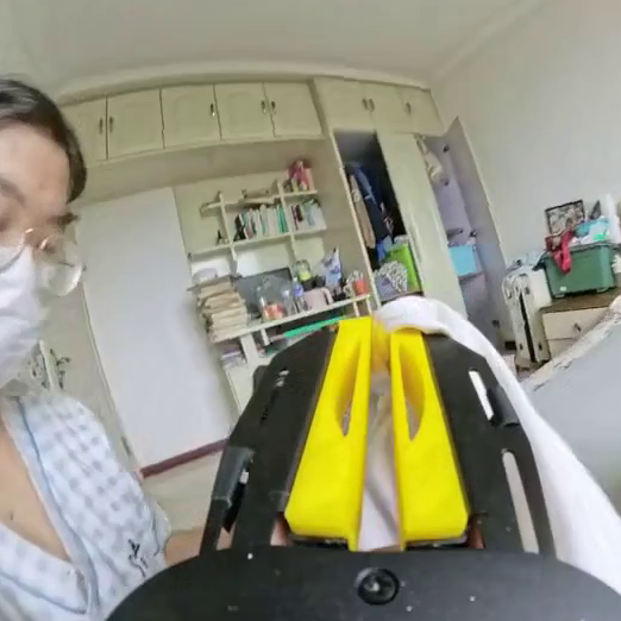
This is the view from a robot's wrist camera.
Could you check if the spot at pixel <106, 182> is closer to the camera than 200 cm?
No.
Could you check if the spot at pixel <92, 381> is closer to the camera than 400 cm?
Yes.
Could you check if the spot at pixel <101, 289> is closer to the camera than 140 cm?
No.
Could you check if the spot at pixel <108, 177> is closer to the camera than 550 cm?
Yes.
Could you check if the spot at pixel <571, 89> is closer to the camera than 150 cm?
No.
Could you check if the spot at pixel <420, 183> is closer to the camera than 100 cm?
No.
